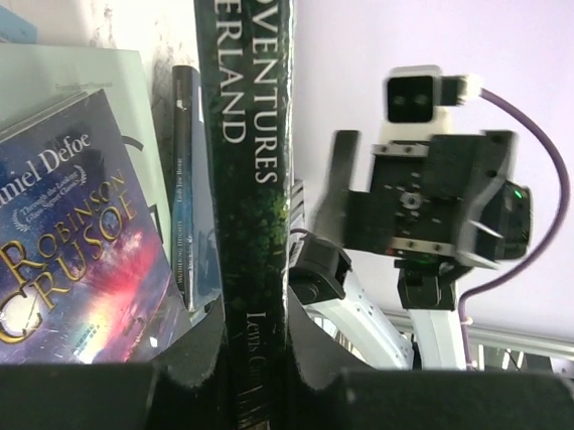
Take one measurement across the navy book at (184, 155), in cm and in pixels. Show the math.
Real span: about 22.0 cm
Opposite edges: (175, 65), (200, 309)
Span in pixels = sqrt((200 - 175)^2 + (309 - 65)^2) = 245 px
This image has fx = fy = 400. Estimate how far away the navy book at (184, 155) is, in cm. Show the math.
Distance = focal length * real span / span in pixels = 400 * 22.0 / 245 = 35.9 cm
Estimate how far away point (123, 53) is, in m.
0.280
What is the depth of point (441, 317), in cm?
45.6
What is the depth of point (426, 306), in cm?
42.4
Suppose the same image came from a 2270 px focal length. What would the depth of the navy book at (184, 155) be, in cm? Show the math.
Distance = focal length * real span / span in pixels = 2270 * 22.0 / 245 = 203.8 cm
